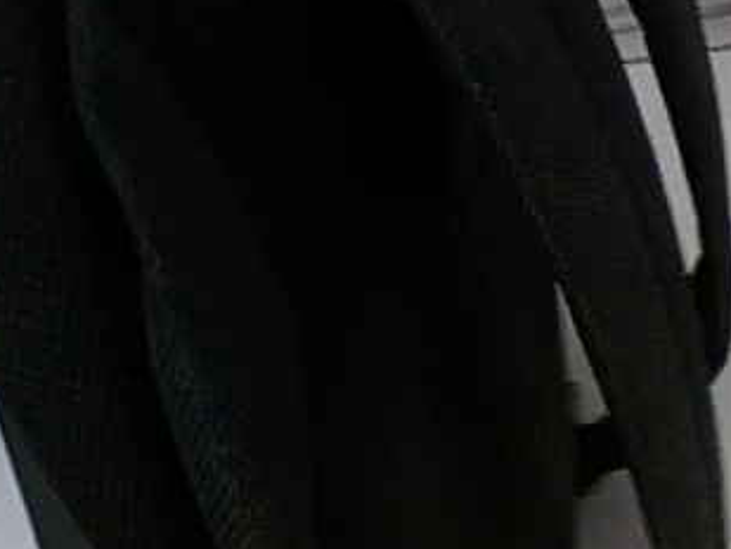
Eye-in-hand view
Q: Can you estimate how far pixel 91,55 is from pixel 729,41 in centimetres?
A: 40.5
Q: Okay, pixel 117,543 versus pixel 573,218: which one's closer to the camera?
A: pixel 117,543
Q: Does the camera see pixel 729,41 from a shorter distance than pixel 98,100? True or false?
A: False
